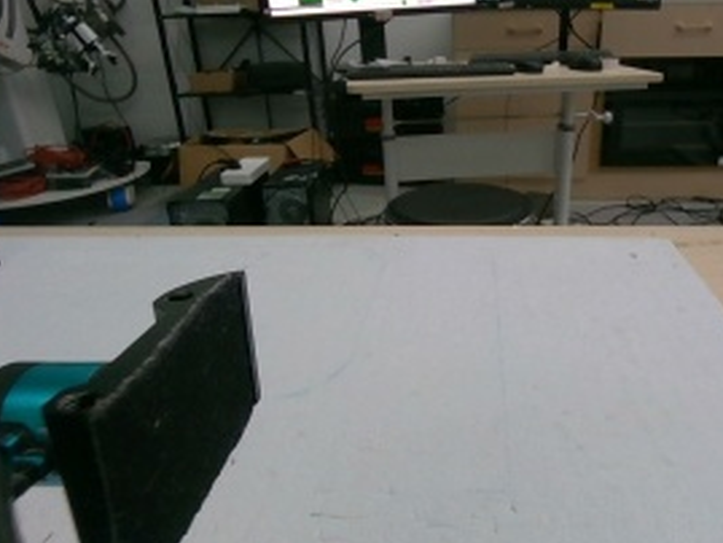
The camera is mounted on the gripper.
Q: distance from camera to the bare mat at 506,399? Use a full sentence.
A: Relative to the camera, the bare mat at 506,399 sits at a depth of 244 millimeters.
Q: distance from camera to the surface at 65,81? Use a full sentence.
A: Relative to the camera, the surface at 65,81 sits at a depth of 3217 millimeters.
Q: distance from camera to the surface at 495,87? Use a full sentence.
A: Relative to the camera, the surface at 495,87 sits at a depth of 1399 millimeters.
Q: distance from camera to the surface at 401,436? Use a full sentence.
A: Relative to the camera, the surface at 401,436 sits at a depth of 229 millimeters.
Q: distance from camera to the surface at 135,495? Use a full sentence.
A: Relative to the camera, the surface at 135,495 sits at a depth of 69 millimeters.
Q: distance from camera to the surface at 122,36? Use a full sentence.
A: Relative to the camera, the surface at 122,36 sits at a depth of 3232 millimeters.
